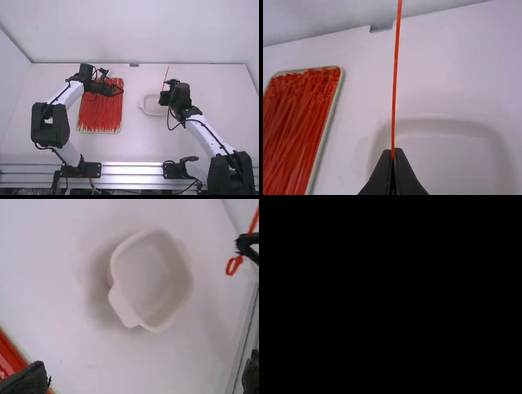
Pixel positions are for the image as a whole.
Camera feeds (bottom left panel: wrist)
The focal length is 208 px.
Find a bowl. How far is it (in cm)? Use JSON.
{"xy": [150, 280], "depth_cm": 38.2}
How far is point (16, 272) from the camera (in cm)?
22.8
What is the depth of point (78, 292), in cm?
27.7
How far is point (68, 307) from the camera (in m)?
0.26
